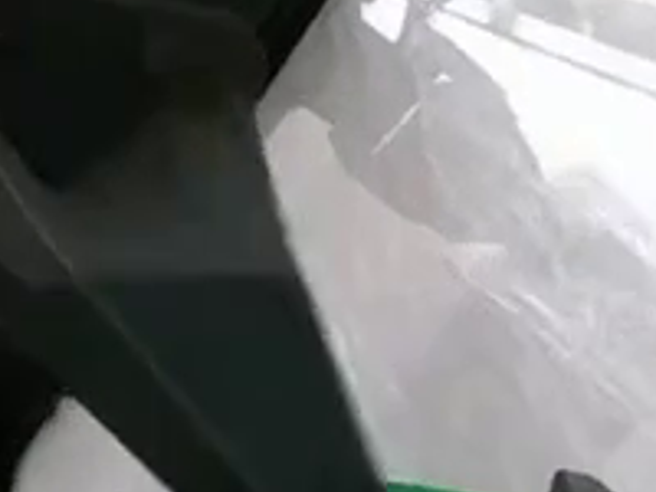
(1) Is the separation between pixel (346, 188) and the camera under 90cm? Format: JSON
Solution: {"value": true}
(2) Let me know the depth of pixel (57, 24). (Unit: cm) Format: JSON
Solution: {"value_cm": 12.3}
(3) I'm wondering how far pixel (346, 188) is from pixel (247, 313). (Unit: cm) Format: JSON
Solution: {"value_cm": 37.4}
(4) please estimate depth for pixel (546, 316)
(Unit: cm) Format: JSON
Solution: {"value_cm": 33.2}
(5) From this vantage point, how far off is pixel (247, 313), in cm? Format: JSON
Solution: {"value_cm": 10.0}
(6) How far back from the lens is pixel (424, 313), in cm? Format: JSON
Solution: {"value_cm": 38.5}
